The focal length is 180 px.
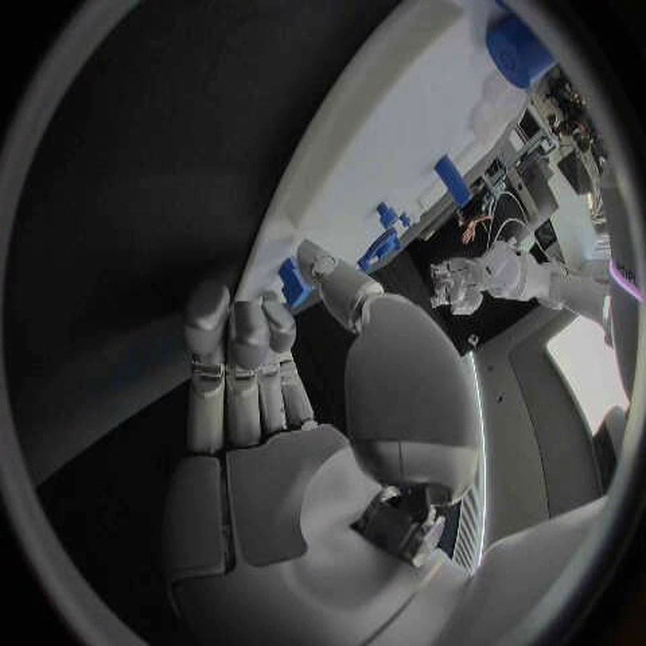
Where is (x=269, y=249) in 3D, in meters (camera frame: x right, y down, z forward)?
(-0.029, -0.036, 0.105)

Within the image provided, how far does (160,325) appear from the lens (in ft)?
0.311

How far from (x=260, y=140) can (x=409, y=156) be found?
9.2 cm

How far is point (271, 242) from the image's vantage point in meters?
0.101

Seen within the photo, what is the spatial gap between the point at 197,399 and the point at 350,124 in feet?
0.369

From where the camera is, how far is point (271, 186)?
0.255 feet

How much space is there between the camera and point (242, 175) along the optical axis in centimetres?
6.3

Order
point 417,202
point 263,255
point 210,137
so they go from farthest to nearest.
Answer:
point 417,202, point 263,255, point 210,137

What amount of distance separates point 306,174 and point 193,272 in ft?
0.236

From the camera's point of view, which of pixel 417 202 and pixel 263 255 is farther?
pixel 417 202

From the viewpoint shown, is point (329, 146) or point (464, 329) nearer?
point (329, 146)

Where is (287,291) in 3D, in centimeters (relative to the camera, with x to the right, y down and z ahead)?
(-2.2, -1.9, 13.3)

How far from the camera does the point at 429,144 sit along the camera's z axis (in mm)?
85

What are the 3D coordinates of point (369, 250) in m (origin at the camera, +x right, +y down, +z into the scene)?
(0.081, -0.090, 0.268)

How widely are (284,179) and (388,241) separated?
231mm

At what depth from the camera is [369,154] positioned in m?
0.068

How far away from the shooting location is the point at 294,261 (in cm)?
13.3

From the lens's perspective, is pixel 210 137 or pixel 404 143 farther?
pixel 404 143

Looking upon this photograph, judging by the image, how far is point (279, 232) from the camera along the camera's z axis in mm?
98

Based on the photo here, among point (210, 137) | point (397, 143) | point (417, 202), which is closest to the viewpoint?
point (210, 137)

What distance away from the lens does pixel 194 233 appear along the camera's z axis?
68mm

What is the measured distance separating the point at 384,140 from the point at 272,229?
2.62 inches

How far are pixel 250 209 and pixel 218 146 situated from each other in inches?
1.40
